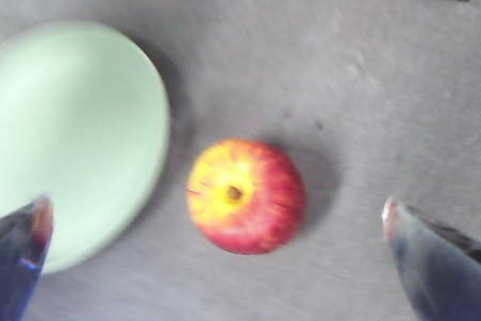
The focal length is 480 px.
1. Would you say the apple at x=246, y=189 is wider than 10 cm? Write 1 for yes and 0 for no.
0
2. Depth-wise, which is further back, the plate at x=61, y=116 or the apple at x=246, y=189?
plate
